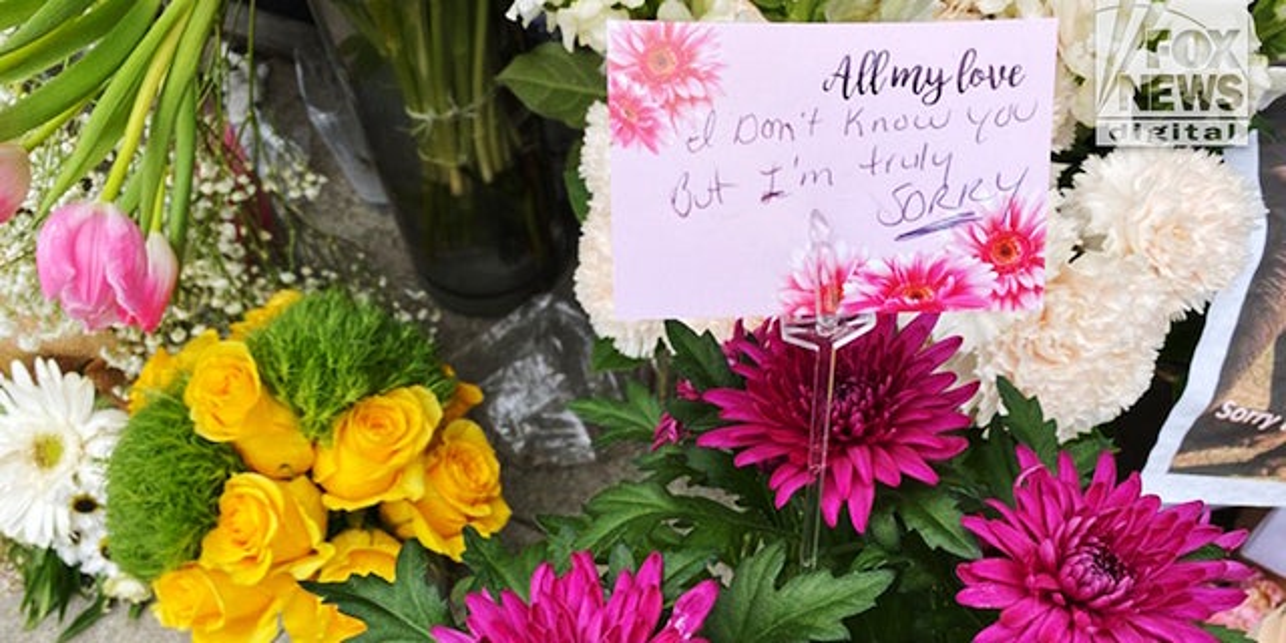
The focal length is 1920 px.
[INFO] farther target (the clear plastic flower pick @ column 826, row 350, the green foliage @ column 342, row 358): green foliage
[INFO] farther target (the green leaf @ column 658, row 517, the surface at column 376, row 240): surface at column 376, row 240
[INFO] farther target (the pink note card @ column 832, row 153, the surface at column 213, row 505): surface at column 213, row 505
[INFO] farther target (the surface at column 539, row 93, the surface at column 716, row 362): surface at column 539, row 93
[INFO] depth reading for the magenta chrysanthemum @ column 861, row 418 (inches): 15.7
